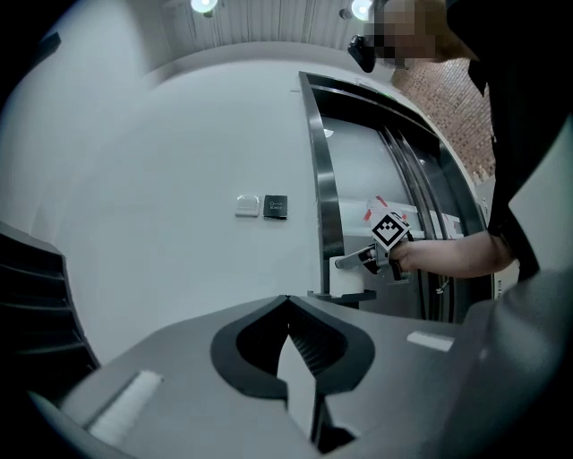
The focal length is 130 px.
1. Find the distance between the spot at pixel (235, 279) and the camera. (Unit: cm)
~40.9 cm
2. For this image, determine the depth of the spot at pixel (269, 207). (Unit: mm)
~483 mm
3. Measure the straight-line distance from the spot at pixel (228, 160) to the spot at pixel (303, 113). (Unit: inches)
~23.5 in
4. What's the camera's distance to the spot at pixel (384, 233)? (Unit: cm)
~25.6 cm
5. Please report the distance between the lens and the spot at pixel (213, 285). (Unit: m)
~0.396 m
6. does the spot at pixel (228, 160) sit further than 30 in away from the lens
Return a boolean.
false
